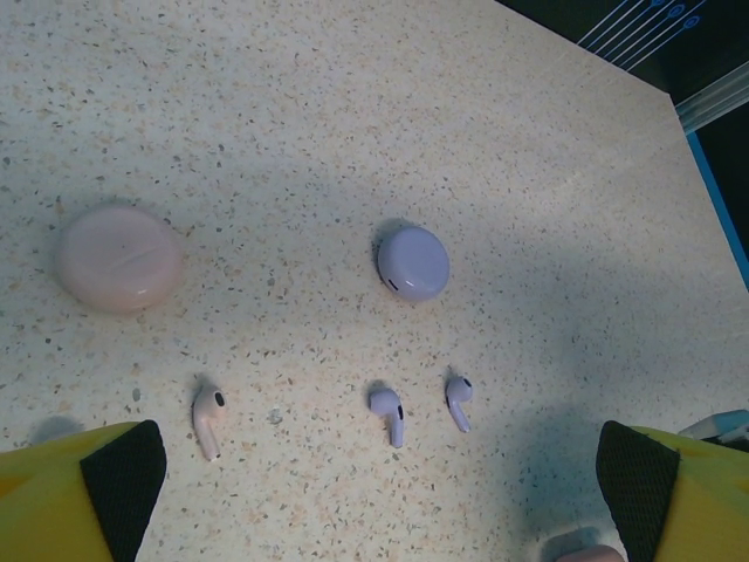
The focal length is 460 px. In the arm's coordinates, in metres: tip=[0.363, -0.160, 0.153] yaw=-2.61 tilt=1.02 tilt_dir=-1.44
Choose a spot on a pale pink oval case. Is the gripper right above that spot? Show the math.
Pale pink oval case: at (118, 256)
Spot straight below the gripper: (212, 468)
Offset right in the image ~ -0.056 m
Offset up in the image ~ 0.082 m
Image right, in the arm's axes = (cos(yaw), sin(yaw)) = (cos(-2.61), sin(-2.61)) = (-0.862, -0.507)
Image up, in the arm's axes = (-sin(yaw), cos(yaw)) = (0.507, -0.862)
Move = offset right * image right + offset up * image up = -0.056 * (-0.862, -0.507) + 0.082 * (0.507, -0.862) = (0.090, -0.042) m
Target = tip + move = (0.363, -0.160) + (0.090, -0.042) = (0.453, -0.202) m
Distance to move = sqrt(0.090**2 + (-0.042)**2) = 0.099 m
Lined up (within 0.02 m)? 0.099 >= 0.02, so no
